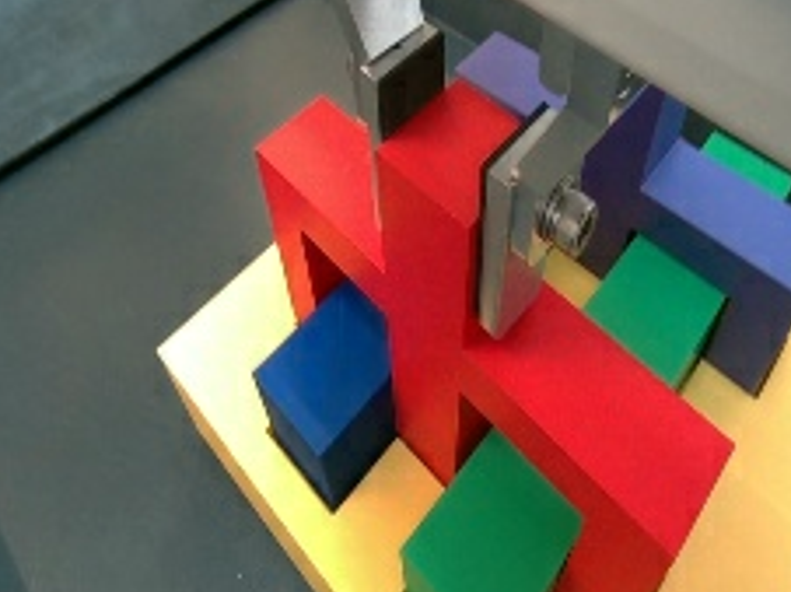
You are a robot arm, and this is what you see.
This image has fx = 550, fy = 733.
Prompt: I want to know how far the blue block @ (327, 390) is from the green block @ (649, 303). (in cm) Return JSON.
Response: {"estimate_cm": 11.9}

